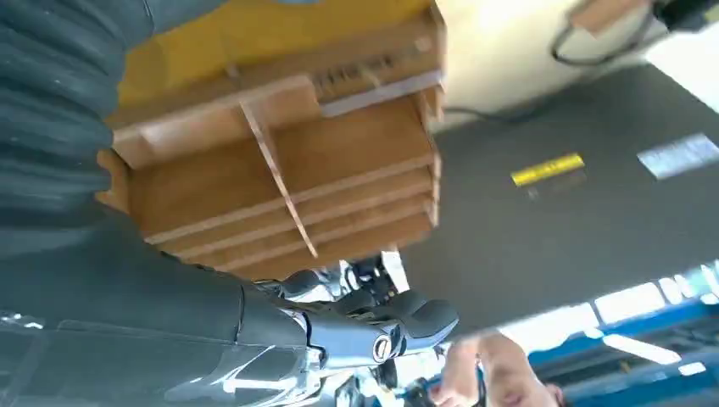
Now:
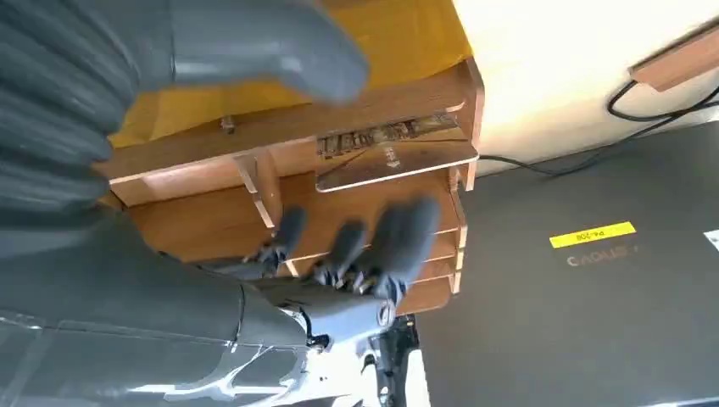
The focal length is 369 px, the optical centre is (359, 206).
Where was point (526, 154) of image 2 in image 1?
[487, 105]
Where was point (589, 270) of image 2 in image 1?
[548, 199]
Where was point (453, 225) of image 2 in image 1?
[428, 155]
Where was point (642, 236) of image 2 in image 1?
[590, 168]
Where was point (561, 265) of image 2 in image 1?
[523, 198]
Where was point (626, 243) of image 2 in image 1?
[577, 174]
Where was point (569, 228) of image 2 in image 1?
[527, 163]
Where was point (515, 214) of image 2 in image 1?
[480, 159]
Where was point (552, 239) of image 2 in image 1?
[513, 175]
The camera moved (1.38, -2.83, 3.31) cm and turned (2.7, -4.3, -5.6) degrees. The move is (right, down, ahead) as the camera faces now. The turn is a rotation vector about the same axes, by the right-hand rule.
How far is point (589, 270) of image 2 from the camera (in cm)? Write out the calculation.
Same point in image 1: (548, 199)
Lens distortion: small
Without the rotation = (548, 199) rotated by (-2.7, 4.3, 5.6) degrees = (584, 237)
Shift in y = 237 - 270 = -33 px
Pixels from centre = 237 - 206 = 31 px
Depth = (focal length * move down - pixels from centre * move ahead) / shift = (369 * (-2.83) - 31 * 3.31) / (-33) = (-1044.27 - 102.61) / (-33) = -1146.88 / (-33) = 34.8 cm
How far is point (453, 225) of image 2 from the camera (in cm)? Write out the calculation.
Same point in image 1: (428, 155)
Lens distortion: small
Without the rotation = (428, 155) rotated by (-2.7, 4.3, 5.6) degrees = (461, 180)
Shift in y = 180 - 225 = -45 px
Pixels from centre = 180 - 206 = -26 px
Depth = (focal length * move down - pixels from centre * move ahead) / shift = (369 * (-2.83) - (-26) * 3.31) / (-45) = (-1044.27 - (-86.06)) / (-45) = -958.21 / (-45) = 21.3 cm
